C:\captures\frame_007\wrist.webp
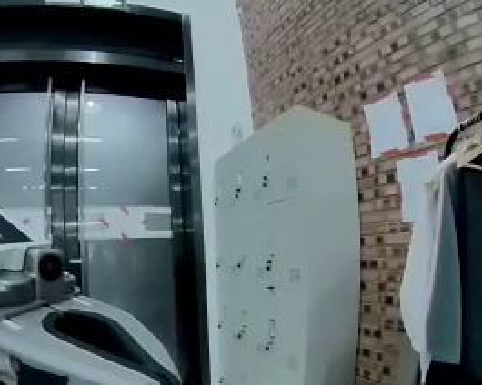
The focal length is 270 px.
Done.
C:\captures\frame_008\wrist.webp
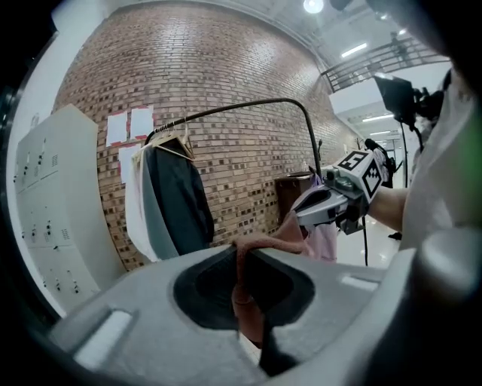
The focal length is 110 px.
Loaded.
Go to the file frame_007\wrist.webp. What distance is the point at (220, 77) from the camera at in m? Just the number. 2.52
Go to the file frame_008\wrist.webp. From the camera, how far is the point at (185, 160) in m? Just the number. 0.67
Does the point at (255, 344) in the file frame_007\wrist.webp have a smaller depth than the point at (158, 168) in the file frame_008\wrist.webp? nope
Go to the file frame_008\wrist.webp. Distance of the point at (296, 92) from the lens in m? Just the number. 1.57
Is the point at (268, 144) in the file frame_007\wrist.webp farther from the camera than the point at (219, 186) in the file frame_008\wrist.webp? yep
